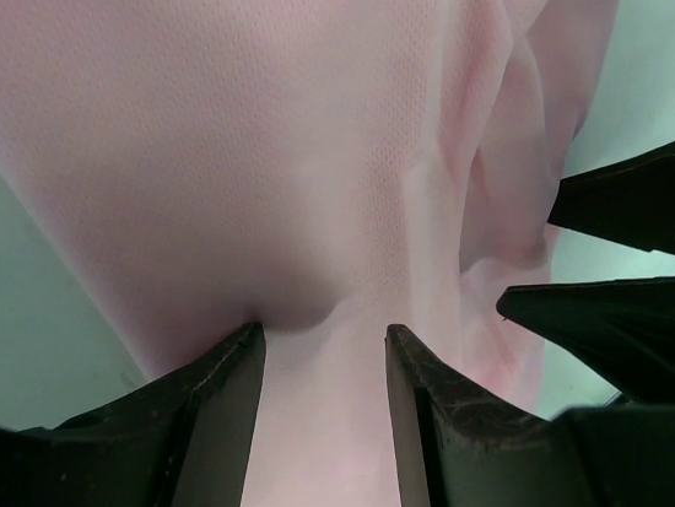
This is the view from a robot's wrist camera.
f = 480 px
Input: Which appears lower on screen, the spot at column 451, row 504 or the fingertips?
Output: The spot at column 451, row 504.
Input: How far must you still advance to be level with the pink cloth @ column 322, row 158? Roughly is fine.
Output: Approx. 0.03 meters.
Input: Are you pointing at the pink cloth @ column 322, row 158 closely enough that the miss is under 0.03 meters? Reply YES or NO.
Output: NO.
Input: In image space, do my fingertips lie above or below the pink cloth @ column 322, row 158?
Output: Below.
